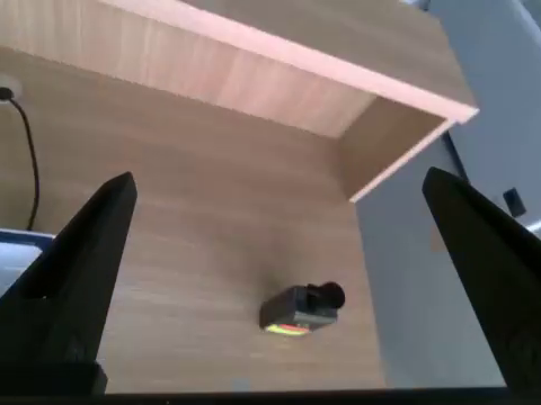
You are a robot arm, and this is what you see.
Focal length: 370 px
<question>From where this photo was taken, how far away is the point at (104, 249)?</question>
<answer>Somewhere near 97 mm.</answer>
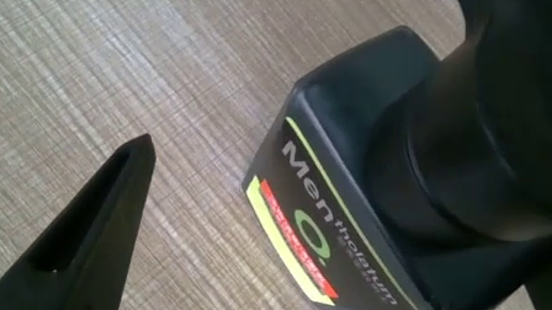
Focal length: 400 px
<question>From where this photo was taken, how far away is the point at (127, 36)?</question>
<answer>Somewhere near 187 mm.</answer>
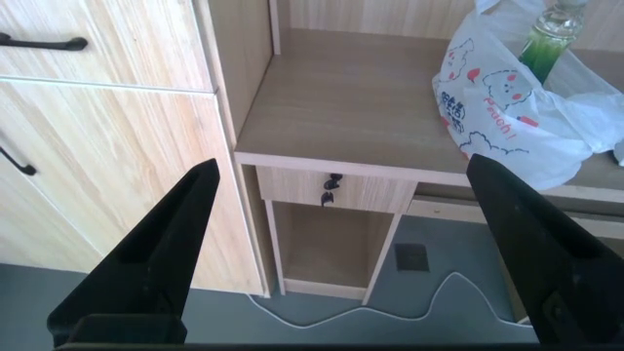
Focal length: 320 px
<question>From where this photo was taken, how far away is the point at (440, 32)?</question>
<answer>Somewhere near 767 mm.</answer>
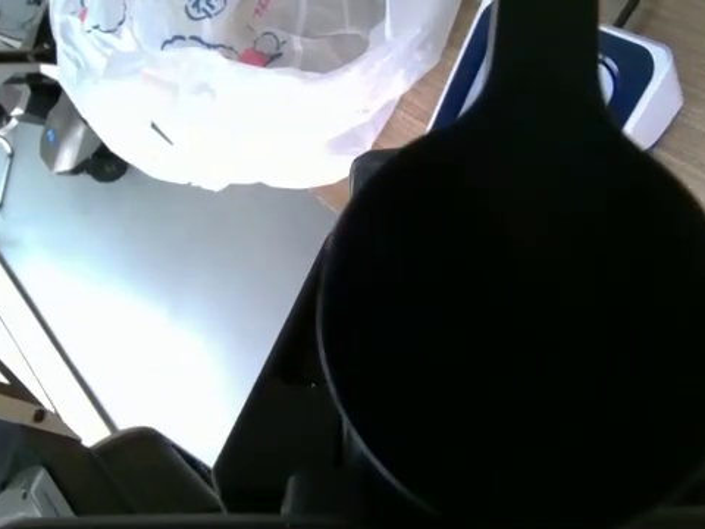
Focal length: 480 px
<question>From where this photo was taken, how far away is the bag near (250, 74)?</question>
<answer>Somewhere near 254 mm.</answer>
